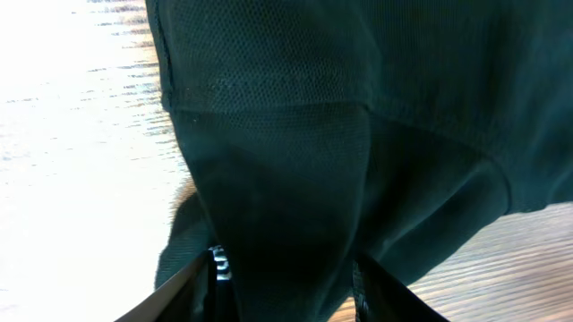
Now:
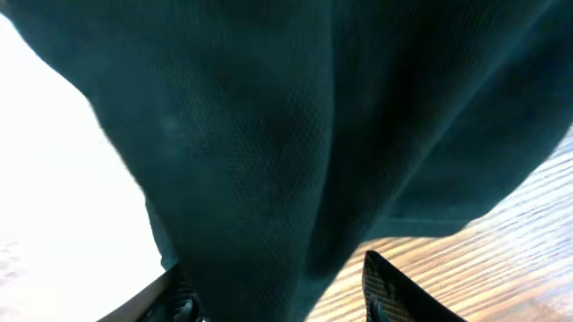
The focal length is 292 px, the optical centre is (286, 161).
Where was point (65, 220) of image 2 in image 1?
[111, 230]
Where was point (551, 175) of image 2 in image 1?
[453, 274]
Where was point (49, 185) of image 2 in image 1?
[115, 203]
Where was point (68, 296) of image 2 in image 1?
[76, 289]
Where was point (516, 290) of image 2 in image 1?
out of view
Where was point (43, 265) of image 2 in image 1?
[74, 259]
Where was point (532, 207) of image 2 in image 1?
[437, 294]
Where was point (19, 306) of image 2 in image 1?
[33, 288]
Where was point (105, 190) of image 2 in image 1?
[152, 215]
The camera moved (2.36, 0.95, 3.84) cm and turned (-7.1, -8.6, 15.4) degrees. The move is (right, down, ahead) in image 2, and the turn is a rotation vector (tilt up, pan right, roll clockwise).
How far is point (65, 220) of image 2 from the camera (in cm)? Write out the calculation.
Same point in image 1: (111, 230)
Lens distortion: small
Corrected for the turn = (111, 230) rotated by (7.1, 8.6, -15.4) degrees = (187, 224)
Parallax in x = 187 − 65 = 122 px
Pixels from centre = 187 − 286 = -99 px
Depth = (focal length × move right − pixels from centre × move ahead) ÷ parallax = (292 × 2.36 − (-99) × 3.84) ÷ 122 = (689.12 − (-380.16)) ÷ 122 = 1069.28 ÷ 122 = 8.8 cm
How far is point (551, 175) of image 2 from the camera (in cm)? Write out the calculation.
Same point in image 1: (453, 274)
Lens distortion: small
Corrected for the turn = (453, 274) rotated by (7.1, 8.6, -15.4) degrees = (532, 187)
Parallax in x = 532 − 551 = -19 px
Pixels from centre = 532 − 286 = 246 px
Depth = (focal length × move right − pixels from centre × move ahead) ÷ parallax = (292 × 2.36 − 246 × 3.84) ÷ (-19) = (689.12 − 944.64) ÷ (-19) = -255.52 ÷ (-19) = 13.4 cm
